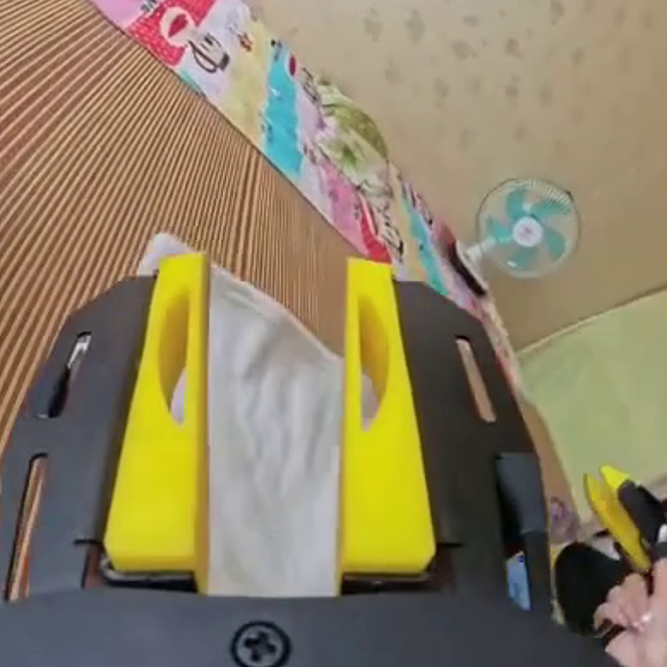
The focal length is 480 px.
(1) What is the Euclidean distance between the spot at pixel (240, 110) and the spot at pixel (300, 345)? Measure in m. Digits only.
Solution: 0.69
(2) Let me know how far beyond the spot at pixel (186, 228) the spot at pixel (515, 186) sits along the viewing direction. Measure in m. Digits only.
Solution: 1.33
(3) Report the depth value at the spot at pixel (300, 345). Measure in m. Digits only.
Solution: 0.76
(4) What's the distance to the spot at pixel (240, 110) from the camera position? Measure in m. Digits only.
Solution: 1.10
